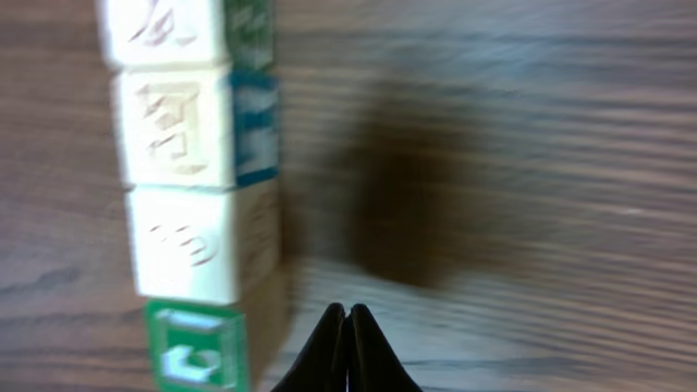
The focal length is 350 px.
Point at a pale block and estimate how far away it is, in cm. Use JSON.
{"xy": [204, 233], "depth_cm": 9.1}
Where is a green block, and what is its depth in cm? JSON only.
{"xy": [197, 332], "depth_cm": 9.7}
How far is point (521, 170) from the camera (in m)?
0.100
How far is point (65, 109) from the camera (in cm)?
12.9
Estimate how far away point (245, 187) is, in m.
0.096
